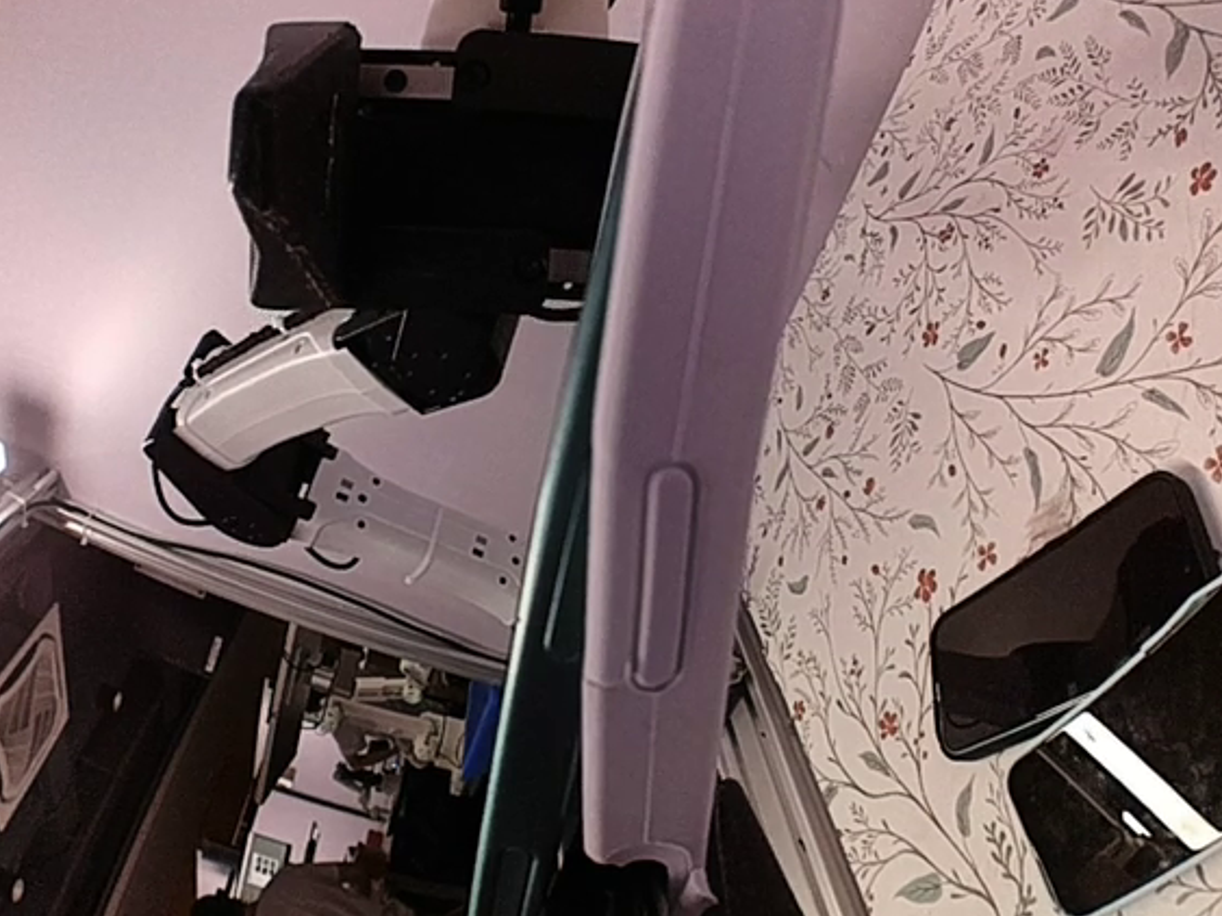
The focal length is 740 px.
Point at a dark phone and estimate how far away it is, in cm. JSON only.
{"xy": [1038, 639], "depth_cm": 27.1}
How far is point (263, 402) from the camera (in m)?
0.34
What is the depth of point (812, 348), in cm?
60.6
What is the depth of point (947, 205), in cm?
46.8
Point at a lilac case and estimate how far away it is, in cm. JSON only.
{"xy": [745, 14], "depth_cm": 4.4}
